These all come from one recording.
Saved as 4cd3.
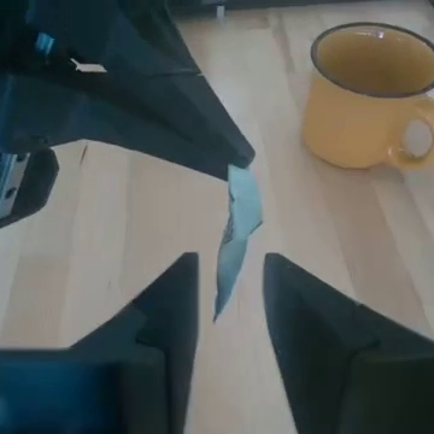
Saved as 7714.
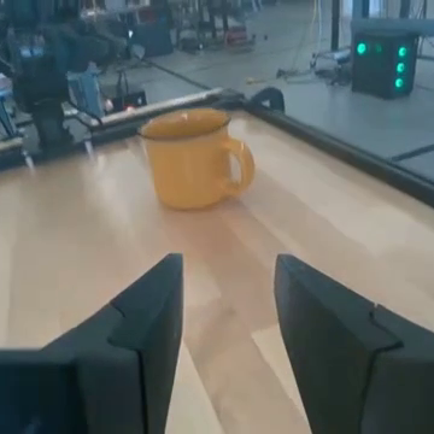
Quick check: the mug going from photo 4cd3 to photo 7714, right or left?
left
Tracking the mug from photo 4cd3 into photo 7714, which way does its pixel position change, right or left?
left
